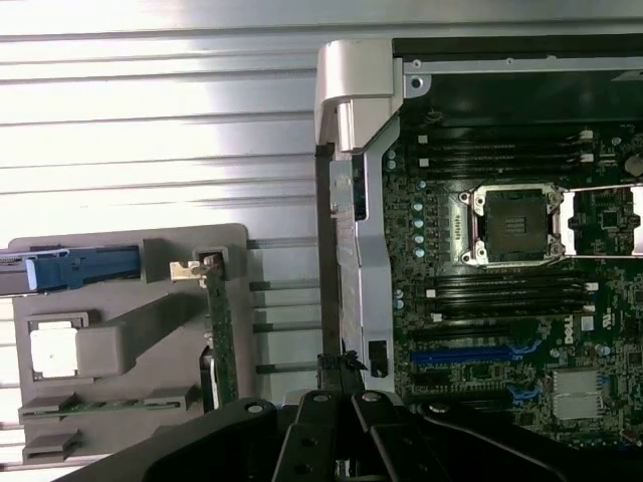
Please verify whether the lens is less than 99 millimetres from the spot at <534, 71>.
no
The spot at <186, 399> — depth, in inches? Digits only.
13.6
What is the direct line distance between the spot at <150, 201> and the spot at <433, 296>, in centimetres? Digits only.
27.2
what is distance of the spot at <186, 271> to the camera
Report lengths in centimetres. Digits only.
24.5
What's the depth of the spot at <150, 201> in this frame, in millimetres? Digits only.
368
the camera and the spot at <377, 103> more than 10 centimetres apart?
yes
